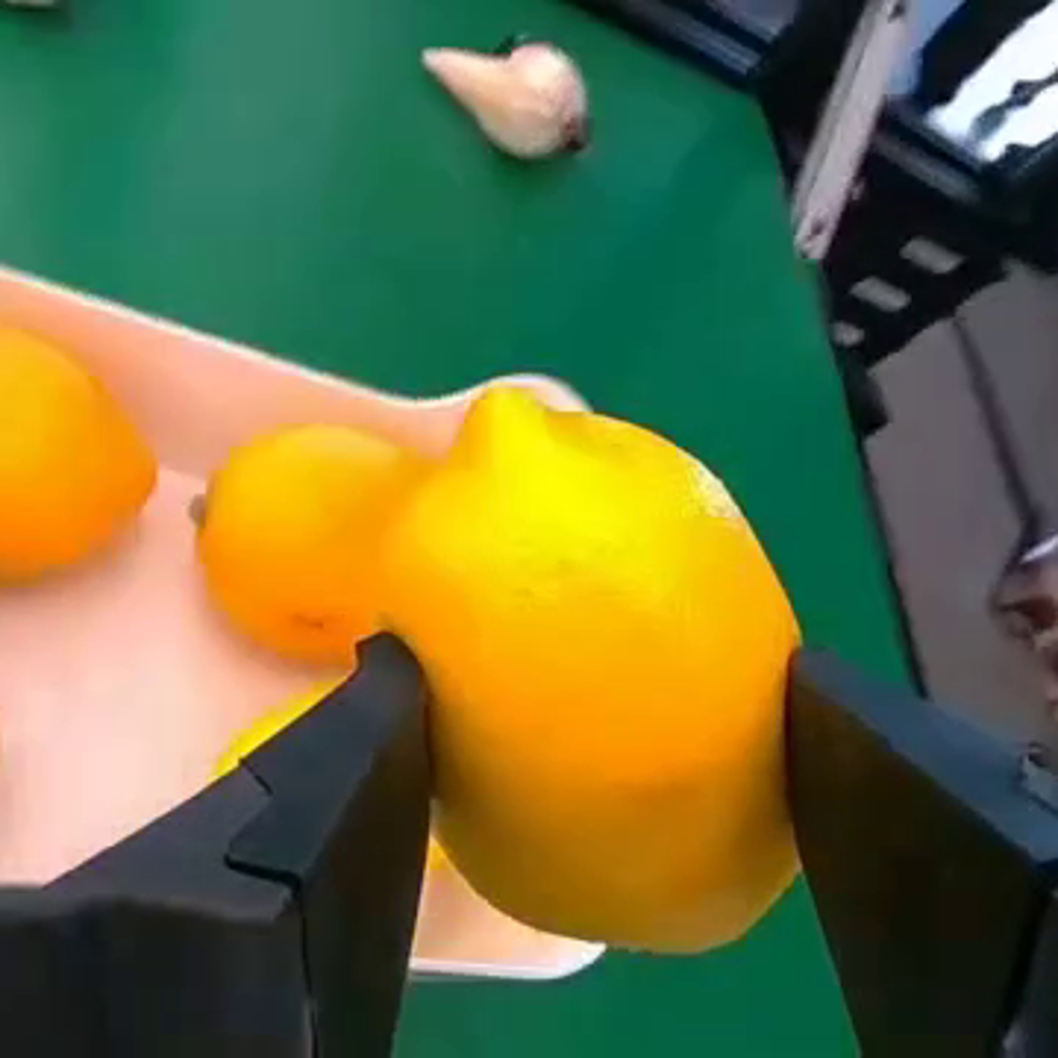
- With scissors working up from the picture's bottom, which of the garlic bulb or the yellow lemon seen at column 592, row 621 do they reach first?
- The yellow lemon
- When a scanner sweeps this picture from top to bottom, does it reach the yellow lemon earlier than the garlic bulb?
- No
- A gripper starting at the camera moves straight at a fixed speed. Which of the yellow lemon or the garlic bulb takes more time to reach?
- The garlic bulb
